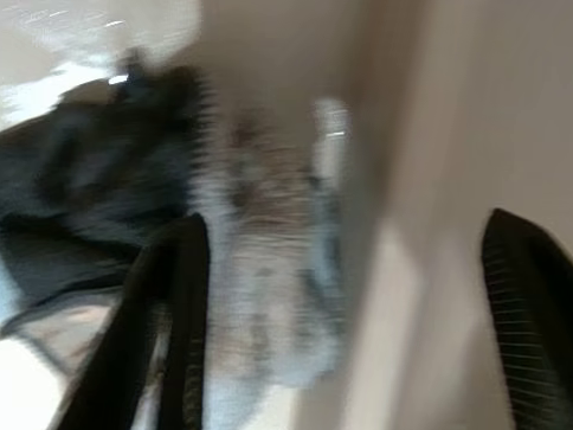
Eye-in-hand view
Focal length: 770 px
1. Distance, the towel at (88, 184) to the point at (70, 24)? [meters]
0.056
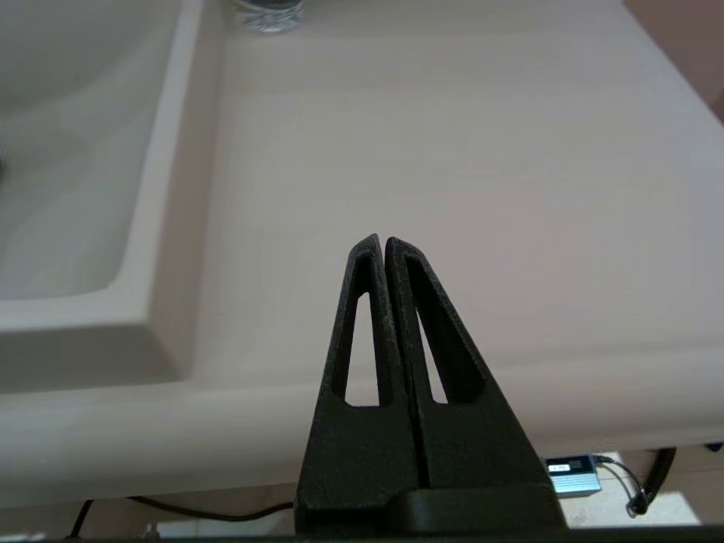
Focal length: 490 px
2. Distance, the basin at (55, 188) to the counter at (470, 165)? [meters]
0.305
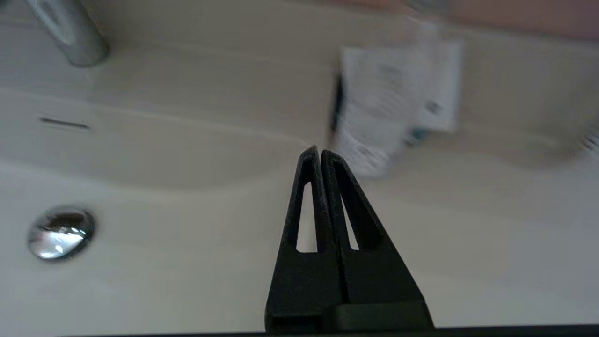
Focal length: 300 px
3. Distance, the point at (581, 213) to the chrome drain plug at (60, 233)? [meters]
0.621
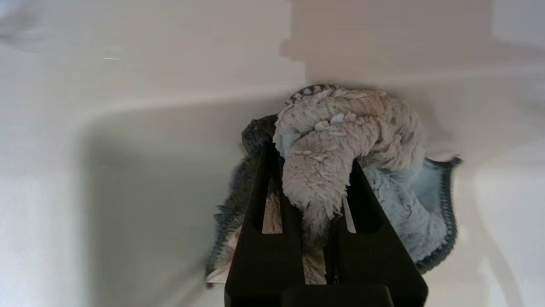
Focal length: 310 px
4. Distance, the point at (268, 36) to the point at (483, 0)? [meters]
0.083
